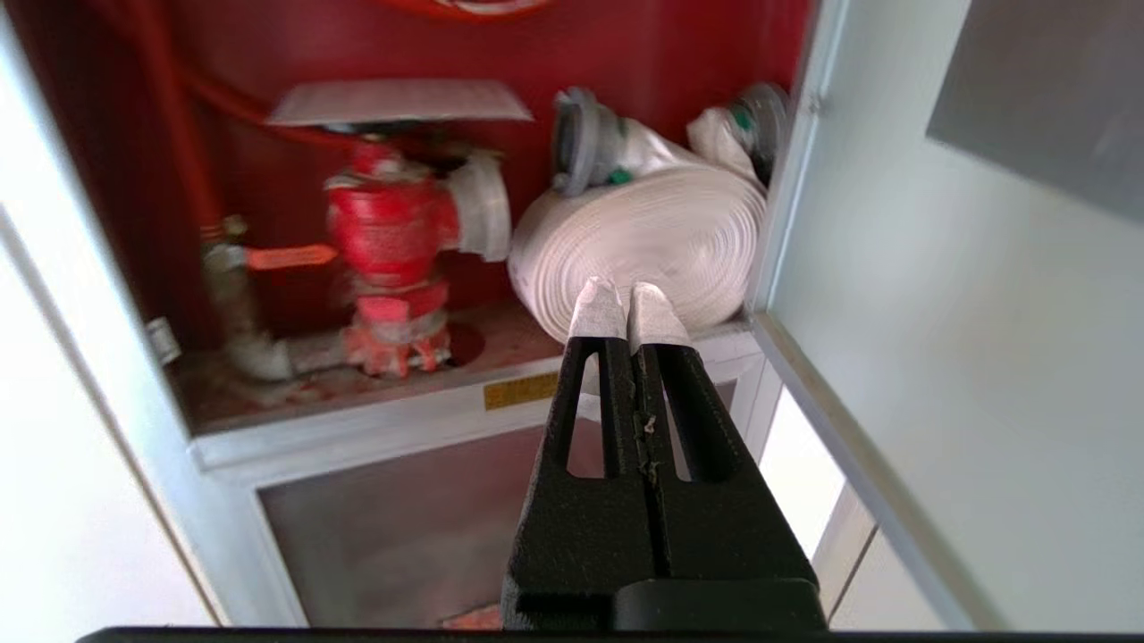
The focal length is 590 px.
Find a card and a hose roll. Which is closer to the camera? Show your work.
Card: at (399, 101), depth ≈ 49.0 cm
Hose roll: at (643, 241), depth ≈ 63.7 cm
Depths: 49.0 < 63.7
Closer to the camera: card
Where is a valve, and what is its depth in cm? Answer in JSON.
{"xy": [392, 232], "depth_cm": 52.9}
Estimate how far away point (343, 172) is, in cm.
53.5
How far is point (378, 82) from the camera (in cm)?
55.4
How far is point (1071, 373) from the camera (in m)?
0.354
